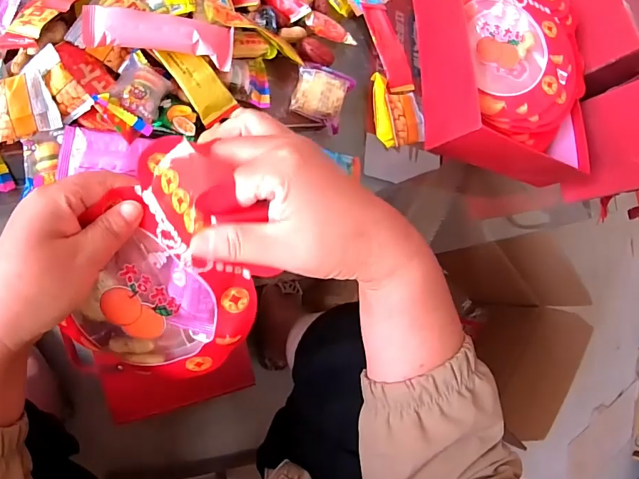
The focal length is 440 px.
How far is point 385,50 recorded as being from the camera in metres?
0.425

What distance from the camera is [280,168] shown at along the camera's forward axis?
0.239 meters

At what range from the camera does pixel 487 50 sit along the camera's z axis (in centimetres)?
42.7

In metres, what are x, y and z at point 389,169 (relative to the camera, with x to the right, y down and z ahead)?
(0.159, -0.152, 0.964)

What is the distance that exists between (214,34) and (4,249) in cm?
21.9

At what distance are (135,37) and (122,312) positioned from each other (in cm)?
19.9

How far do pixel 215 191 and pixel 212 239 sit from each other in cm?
2.8

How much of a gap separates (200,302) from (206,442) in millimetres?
620

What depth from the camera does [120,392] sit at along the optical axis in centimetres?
45.3

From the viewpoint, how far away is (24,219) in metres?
0.207

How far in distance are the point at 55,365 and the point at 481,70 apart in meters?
0.799

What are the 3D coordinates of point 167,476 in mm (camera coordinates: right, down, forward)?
(-276, 476, 745)

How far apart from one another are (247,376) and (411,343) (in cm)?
31.4

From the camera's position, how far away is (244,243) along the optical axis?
0.246 meters

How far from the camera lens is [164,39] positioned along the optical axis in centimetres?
28.4

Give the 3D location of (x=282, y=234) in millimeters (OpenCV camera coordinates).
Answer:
(-20, -3, 244)

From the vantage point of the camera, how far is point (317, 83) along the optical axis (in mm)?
366

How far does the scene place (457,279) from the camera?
3.372 ft
